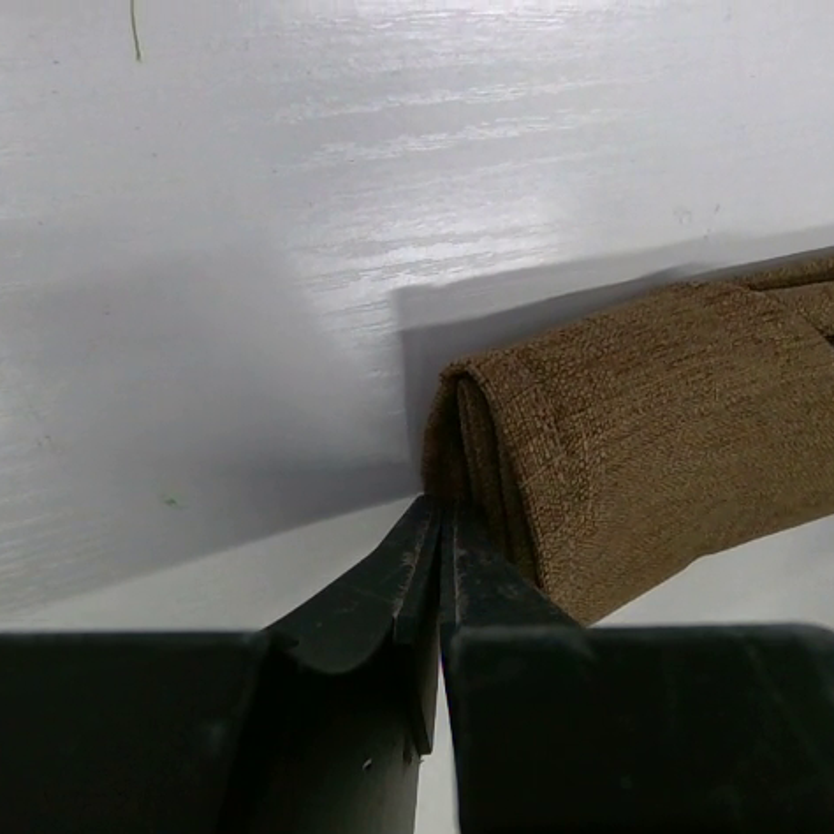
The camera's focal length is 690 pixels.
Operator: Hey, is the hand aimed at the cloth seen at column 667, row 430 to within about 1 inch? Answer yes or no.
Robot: No
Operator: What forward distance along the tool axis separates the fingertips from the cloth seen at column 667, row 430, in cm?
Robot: Approximately 0.5 centimetres
